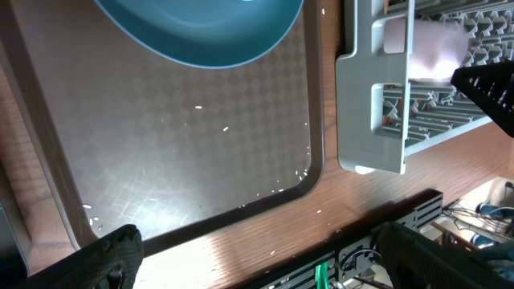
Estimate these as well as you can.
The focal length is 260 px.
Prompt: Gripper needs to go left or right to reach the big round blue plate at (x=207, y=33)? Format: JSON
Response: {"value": "left"}

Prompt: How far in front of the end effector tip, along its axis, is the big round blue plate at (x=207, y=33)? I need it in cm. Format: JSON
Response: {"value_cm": 21}

